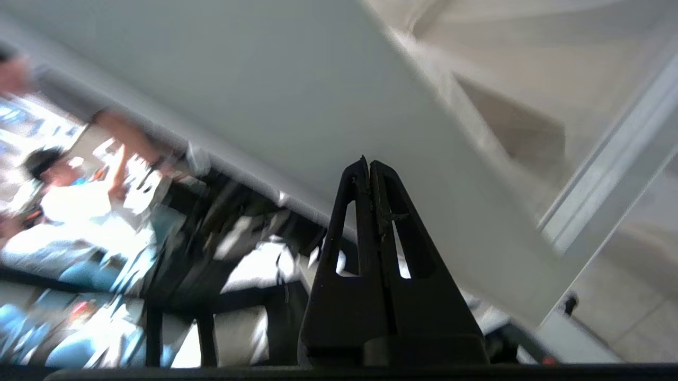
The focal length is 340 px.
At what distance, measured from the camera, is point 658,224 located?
25.39 inches

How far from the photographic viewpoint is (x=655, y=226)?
2.135ft

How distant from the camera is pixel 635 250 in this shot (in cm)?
74.5
